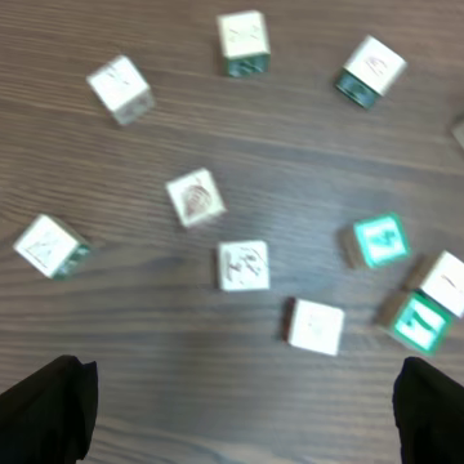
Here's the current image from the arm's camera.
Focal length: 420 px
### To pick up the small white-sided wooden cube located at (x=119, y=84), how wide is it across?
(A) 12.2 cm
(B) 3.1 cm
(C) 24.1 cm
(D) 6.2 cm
B

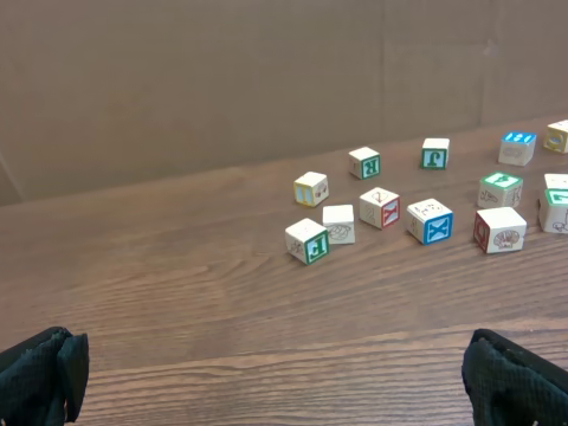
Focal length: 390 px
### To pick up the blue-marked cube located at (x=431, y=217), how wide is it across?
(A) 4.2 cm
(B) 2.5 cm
A

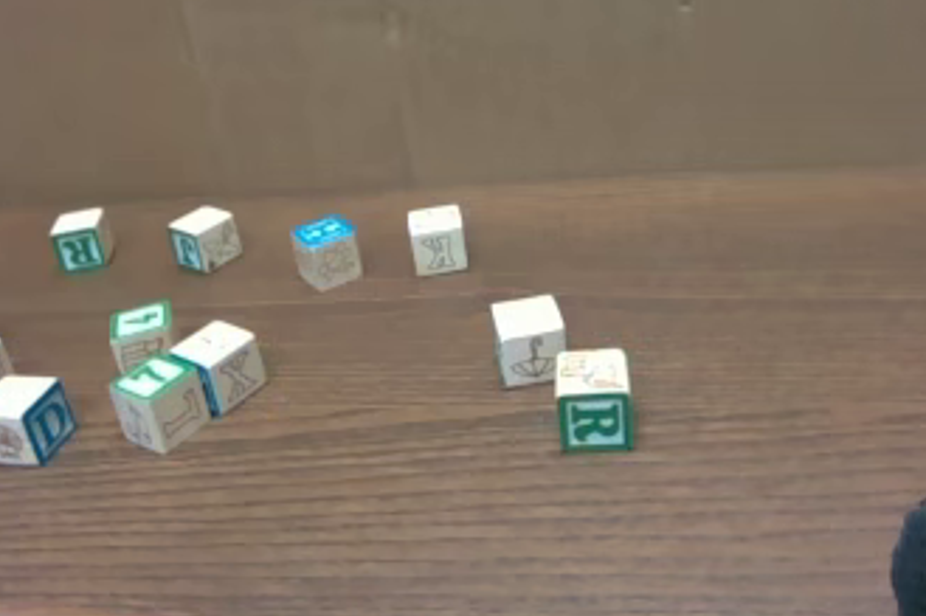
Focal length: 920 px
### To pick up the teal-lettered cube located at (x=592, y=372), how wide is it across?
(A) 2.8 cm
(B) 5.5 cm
A

